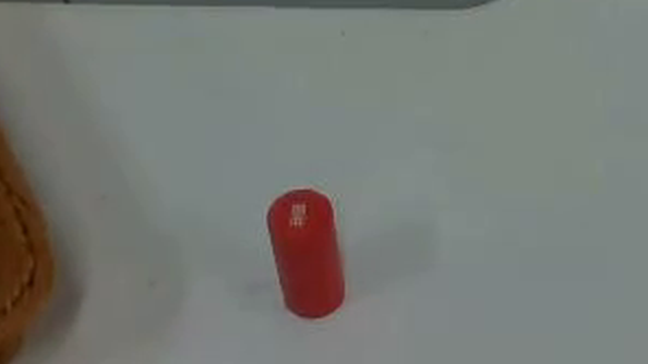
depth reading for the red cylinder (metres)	0.572
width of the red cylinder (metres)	0.027
